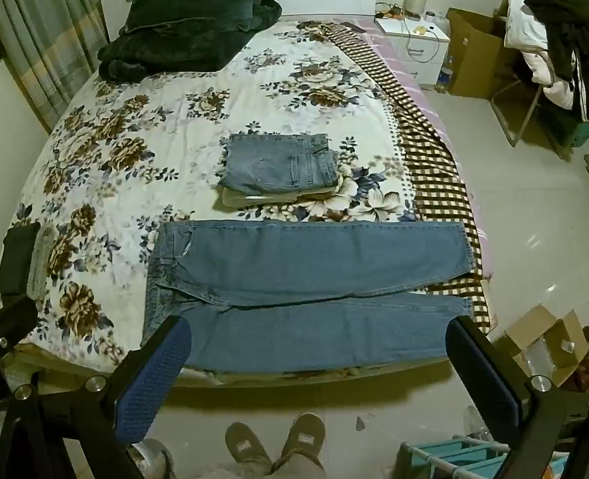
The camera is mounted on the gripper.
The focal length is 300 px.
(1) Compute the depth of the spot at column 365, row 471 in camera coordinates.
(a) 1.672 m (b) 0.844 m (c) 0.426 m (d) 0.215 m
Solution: (b) 0.844 m
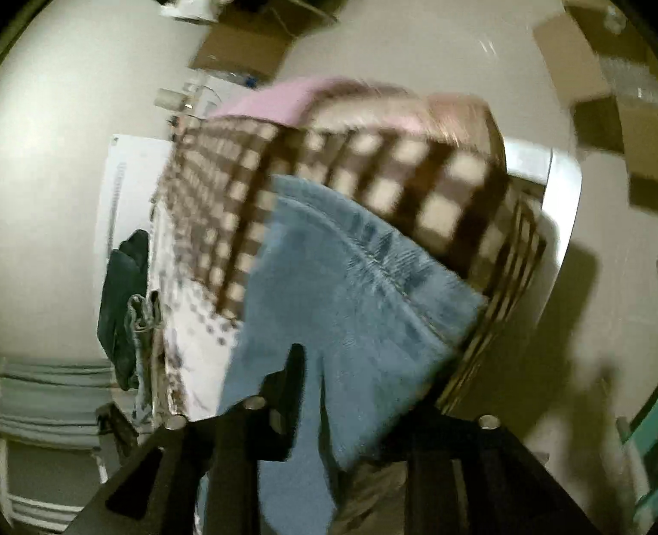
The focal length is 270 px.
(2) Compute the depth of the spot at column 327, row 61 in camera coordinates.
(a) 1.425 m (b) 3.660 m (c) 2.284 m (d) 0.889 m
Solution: (d) 0.889 m
